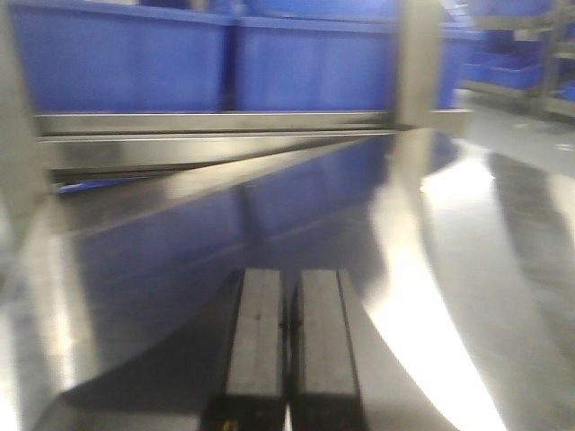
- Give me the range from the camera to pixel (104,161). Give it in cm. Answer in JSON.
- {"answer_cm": 62.0}
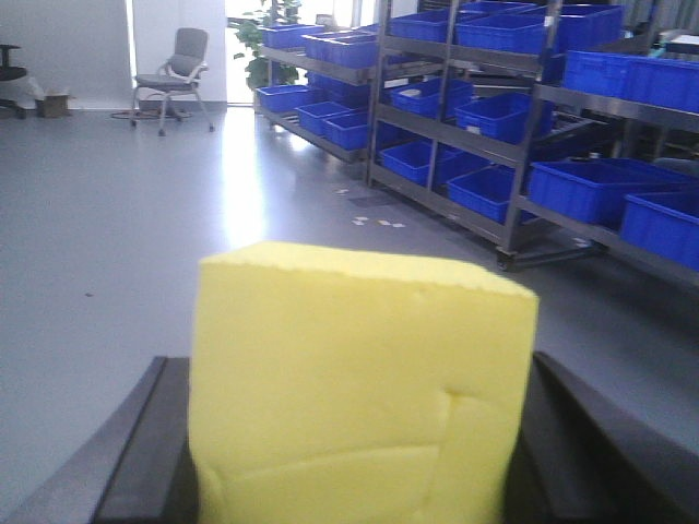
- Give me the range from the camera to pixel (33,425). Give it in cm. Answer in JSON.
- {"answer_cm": 146.6}
